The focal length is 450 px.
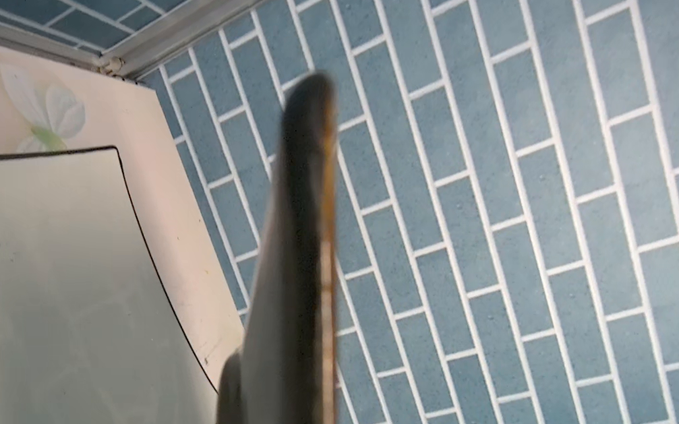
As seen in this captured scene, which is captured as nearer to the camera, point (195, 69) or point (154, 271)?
point (154, 271)

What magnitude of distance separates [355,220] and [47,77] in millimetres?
343

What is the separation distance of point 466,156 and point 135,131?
0.346 metres

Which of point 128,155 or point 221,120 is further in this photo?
point 221,120

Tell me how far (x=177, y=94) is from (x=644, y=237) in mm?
523

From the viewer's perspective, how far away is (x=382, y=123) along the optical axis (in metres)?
0.535

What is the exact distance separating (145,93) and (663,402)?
0.644 m

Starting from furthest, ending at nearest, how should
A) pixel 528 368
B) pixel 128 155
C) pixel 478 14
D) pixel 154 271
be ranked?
pixel 528 368 > pixel 478 14 > pixel 128 155 > pixel 154 271

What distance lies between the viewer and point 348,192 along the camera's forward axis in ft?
1.789

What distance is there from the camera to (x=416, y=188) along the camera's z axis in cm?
54.1

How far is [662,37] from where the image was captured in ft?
1.693

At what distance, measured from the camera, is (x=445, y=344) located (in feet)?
1.828

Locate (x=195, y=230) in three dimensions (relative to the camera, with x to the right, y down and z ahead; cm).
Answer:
(-16.3, 2.0, 48.7)

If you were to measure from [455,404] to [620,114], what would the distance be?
0.330m

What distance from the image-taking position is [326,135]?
56mm

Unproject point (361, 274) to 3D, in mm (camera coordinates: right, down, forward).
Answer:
(22, 72, 554)

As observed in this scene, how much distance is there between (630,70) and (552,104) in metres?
0.066

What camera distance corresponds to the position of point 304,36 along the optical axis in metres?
0.530

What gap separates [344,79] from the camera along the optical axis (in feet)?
1.749

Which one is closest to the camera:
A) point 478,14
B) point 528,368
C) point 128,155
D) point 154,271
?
point 154,271

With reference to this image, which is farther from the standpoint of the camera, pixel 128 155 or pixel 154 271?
pixel 128 155

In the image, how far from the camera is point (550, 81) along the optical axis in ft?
1.718

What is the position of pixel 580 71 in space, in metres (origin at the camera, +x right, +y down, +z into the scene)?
(0.223, -0.121, 0.522)
